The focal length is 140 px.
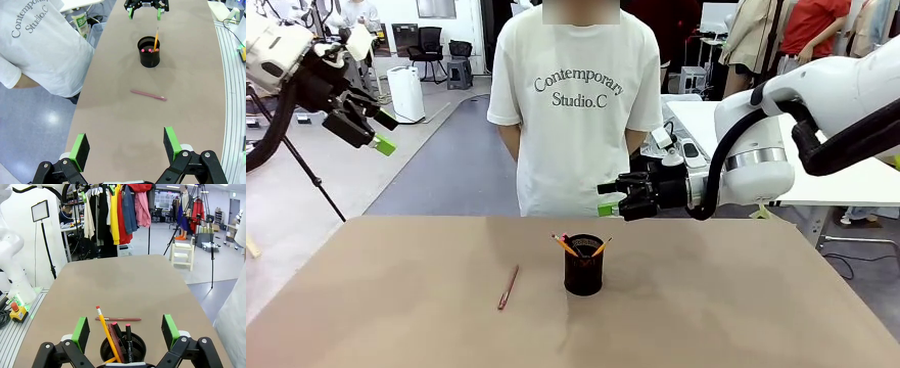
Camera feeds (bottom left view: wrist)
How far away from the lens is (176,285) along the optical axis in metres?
0.546

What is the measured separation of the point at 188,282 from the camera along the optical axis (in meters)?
2.228

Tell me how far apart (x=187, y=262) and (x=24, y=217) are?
9.530ft

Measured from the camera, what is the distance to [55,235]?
1573 millimetres

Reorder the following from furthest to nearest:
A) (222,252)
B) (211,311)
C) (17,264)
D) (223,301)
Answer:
(222,252) → (223,301) → (211,311) → (17,264)

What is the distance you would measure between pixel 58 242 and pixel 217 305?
7.820 ft

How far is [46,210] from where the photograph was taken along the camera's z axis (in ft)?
2.455

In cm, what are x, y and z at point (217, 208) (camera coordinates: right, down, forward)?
(456.3, -345.7, 502.9)

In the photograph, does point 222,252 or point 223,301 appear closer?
point 223,301

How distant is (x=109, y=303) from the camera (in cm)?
48.9

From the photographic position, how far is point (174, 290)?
519mm

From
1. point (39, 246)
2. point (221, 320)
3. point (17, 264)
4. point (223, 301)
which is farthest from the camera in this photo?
point (223, 301)

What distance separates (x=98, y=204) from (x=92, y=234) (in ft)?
1.270

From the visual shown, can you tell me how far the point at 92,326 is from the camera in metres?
0.403

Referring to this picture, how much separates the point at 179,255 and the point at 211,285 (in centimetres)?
94.4

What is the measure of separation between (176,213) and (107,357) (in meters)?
5.640

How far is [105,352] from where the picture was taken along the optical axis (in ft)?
0.800

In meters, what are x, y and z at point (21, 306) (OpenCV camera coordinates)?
(-0.542, 0.148, 0.600)

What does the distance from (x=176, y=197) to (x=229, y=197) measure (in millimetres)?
3053

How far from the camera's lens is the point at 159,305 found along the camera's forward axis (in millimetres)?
460

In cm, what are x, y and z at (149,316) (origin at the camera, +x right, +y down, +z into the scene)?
(8.2, 11.8, 42.1)

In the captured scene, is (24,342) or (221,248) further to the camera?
(221,248)

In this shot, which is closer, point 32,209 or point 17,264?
point 17,264
